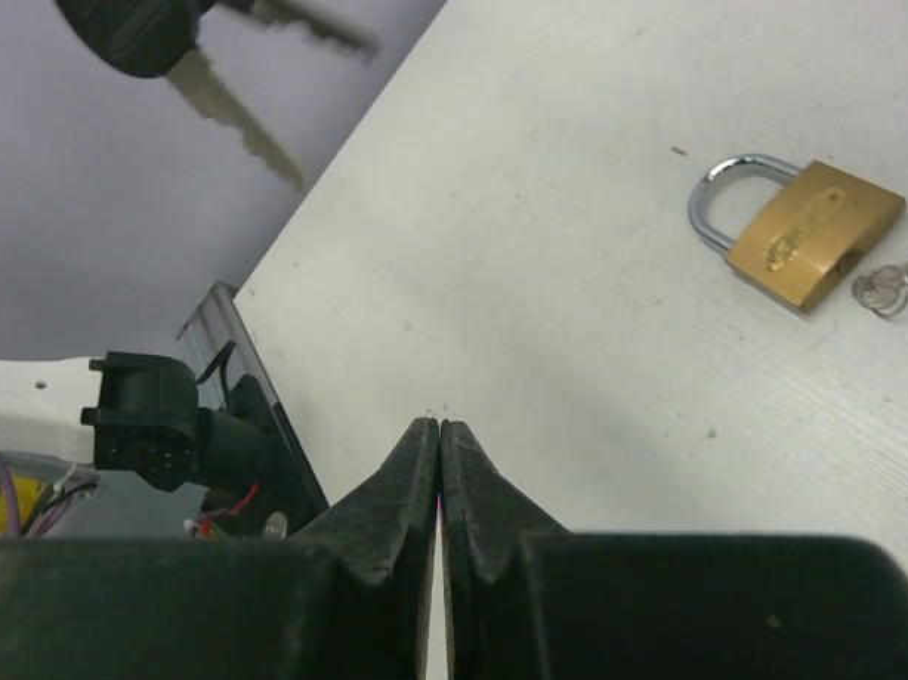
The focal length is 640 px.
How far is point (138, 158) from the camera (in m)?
0.660
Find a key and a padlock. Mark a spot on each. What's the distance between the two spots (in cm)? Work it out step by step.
Key: at (885, 287), depth ≈ 29.1 cm
Padlock: at (831, 213), depth ≈ 30.5 cm
Difference in the image plane ≈ 4.0 cm
Depth difference = 30.5 - 29.1 = 1.4 cm
Straight-line distance = √(difference in the image plane² + depth difference²) = √(4.0² + 1.4²) = 4.2 cm
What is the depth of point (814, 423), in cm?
29.1
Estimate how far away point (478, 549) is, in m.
0.075
